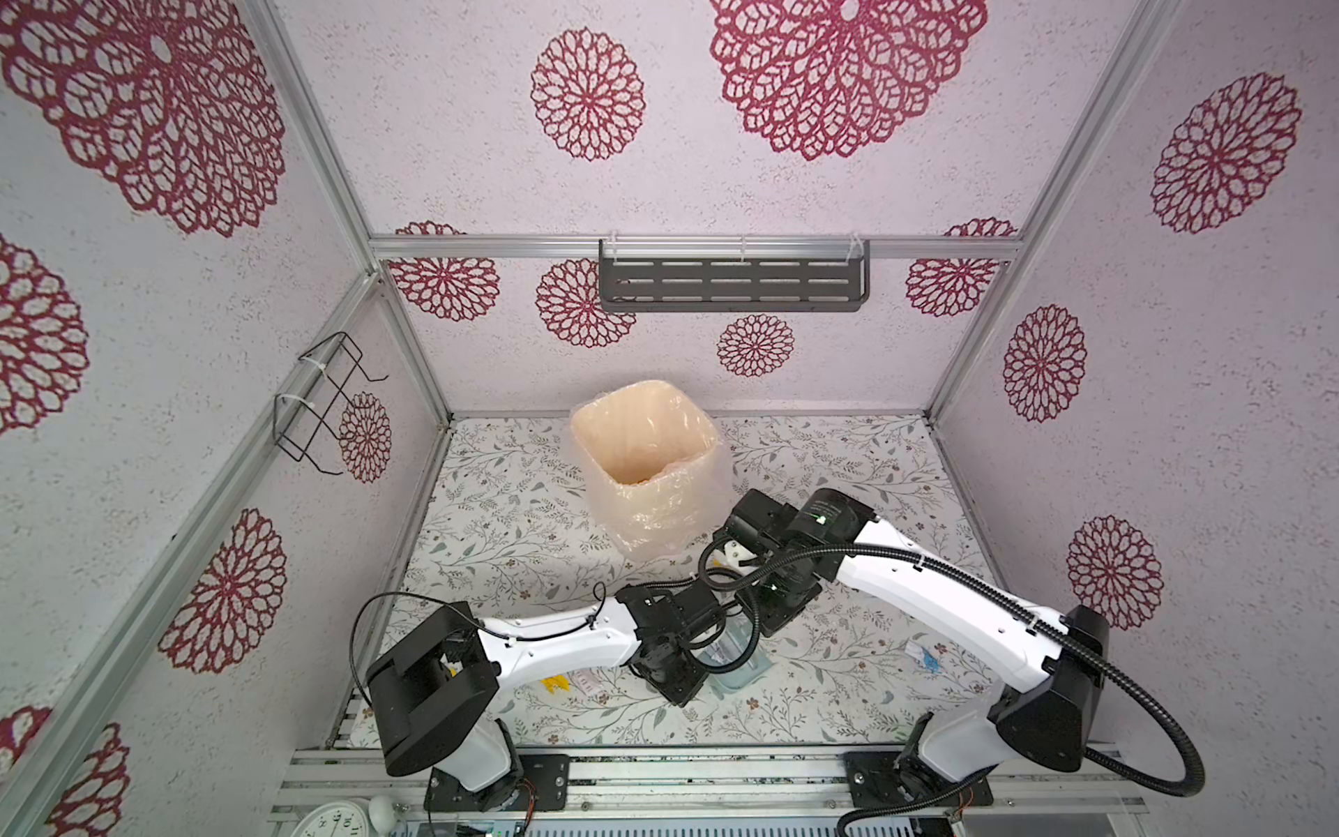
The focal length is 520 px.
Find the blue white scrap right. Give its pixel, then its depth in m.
(918, 652), 0.869 m
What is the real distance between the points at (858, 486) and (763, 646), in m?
0.419
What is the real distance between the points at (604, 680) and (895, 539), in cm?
56.0
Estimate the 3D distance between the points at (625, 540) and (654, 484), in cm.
12.7
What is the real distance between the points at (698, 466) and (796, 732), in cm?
44.1
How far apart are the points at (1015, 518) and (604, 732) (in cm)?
85.9
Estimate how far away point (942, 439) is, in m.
1.259
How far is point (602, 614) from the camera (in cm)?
56.3
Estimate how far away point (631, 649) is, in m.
0.565
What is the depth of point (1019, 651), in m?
0.425
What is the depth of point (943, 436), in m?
1.257
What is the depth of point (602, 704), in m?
0.831
